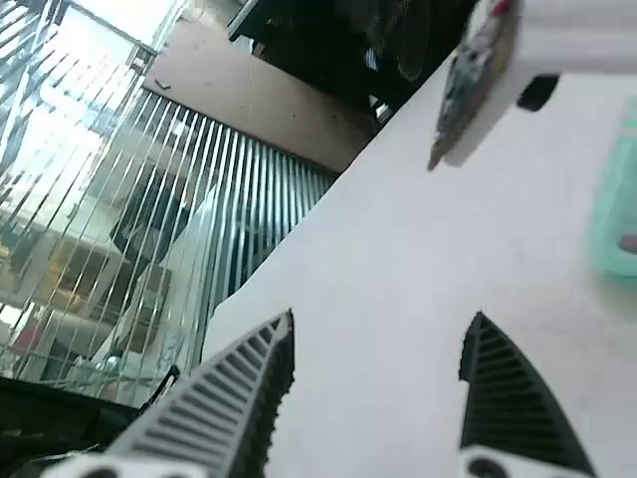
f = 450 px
How much extra depth does pixel column 292, row 404 have over pixel column 616, row 338, in meters?
approx. 0.237 meters

Between pixel column 488, row 421 and pixel column 599, row 118, which is nearer the lens?
pixel column 488, row 421

Guess how far pixel column 328, row 388 is from the lens. Report lengths in meters.
approx. 0.405 meters

Please identify which of pixel column 256, row 454 and pixel column 420, row 148 is nearest the camera.
pixel column 256, row 454

Next, the distance between pixel column 292, row 404 and pixel column 420, row 148. Report lengths in meters.
approx. 0.277 meters

